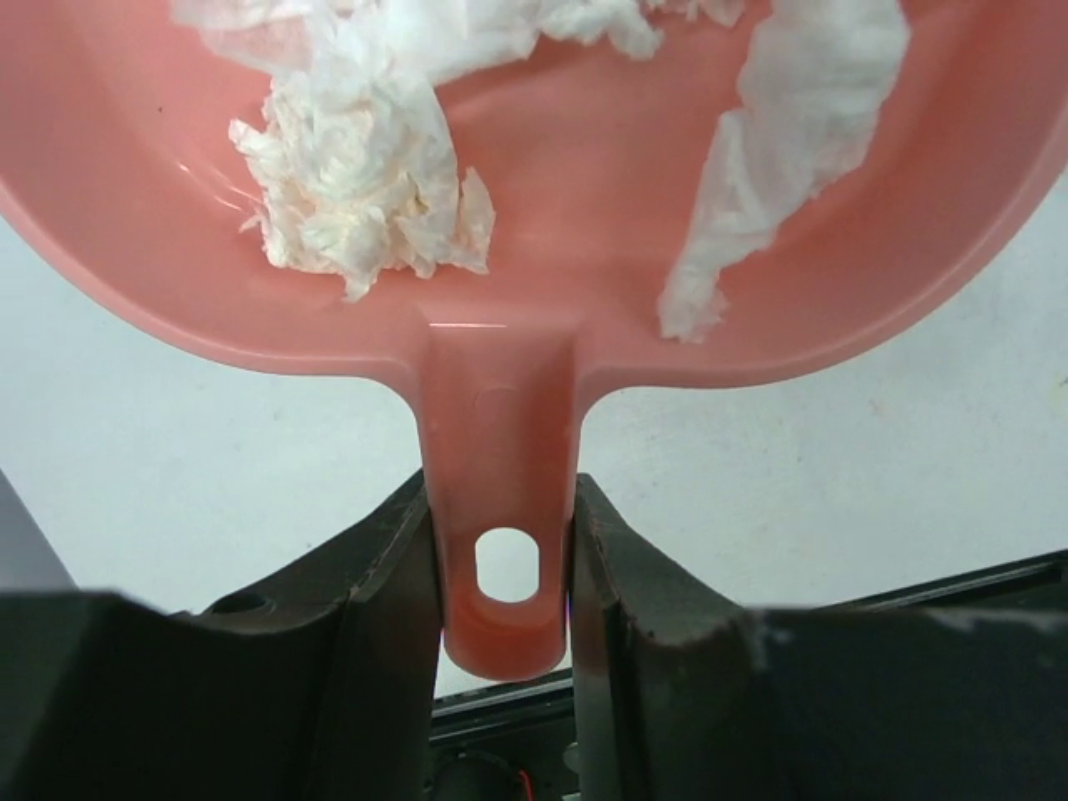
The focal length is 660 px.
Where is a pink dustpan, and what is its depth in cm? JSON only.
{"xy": [124, 179], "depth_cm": 10.0}
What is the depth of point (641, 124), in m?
0.11
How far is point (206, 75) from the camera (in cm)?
10.2
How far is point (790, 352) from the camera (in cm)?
9.4
